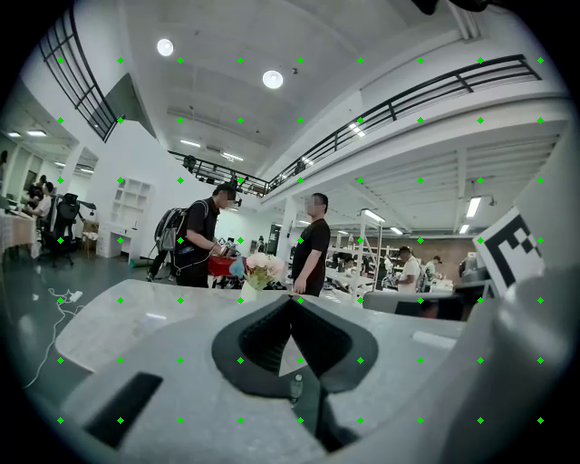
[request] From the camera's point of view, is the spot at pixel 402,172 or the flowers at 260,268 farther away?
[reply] the spot at pixel 402,172
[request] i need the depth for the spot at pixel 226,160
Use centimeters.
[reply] about 749 cm
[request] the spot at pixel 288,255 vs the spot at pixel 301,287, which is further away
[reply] the spot at pixel 288,255
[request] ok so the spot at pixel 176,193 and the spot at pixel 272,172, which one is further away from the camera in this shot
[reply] the spot at pixel 272,172
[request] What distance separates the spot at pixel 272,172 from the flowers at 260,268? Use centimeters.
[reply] about 746 cm
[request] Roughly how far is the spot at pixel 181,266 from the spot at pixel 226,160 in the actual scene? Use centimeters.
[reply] about 848 cm
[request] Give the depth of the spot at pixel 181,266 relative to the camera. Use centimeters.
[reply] about 99 cm
